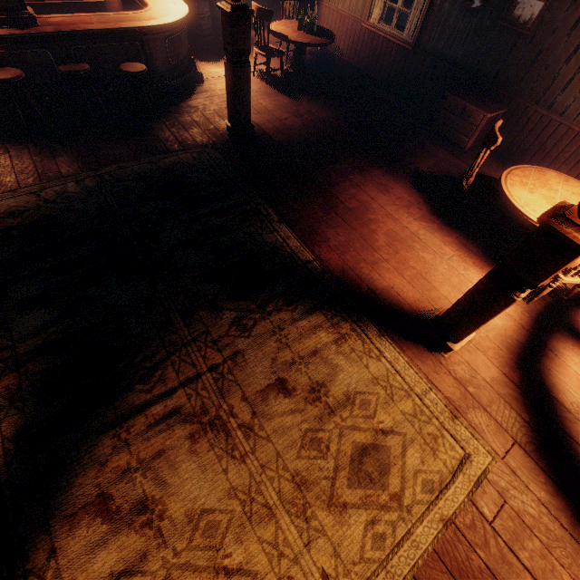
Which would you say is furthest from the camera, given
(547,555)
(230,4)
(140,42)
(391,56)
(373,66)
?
(373,66)

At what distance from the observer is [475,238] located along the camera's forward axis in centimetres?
420

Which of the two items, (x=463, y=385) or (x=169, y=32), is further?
(x=169, y=32)

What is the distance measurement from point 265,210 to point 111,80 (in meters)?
4.07

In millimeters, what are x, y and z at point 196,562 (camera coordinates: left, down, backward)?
(634, 1840, -1959)

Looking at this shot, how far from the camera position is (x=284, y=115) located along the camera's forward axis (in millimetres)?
5641

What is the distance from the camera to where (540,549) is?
7.30 feet

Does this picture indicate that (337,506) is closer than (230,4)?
Yes

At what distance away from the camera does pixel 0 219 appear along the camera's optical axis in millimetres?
3406

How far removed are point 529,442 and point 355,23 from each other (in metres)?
9.03

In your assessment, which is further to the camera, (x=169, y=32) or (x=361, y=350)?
(x=169, y=32)

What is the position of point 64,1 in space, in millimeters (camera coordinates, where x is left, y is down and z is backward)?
(4277, -5482, -5508)

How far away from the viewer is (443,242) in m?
4.08

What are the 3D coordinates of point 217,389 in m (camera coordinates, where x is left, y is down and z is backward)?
(0.65, 0.89, -2.60)

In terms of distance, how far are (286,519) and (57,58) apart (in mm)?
6934

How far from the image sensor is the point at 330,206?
425cm

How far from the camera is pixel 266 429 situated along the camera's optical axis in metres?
2.46

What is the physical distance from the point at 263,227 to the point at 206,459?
8.73 feet

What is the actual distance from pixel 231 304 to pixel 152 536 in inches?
75.8

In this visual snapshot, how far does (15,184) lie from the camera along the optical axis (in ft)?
12.5

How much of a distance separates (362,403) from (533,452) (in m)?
1.58

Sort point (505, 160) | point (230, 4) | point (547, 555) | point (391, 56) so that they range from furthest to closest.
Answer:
point (391, 56) → point (505, 160) → point (230, 4) → point (547, 555)

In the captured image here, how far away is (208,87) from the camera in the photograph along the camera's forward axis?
19.6ft
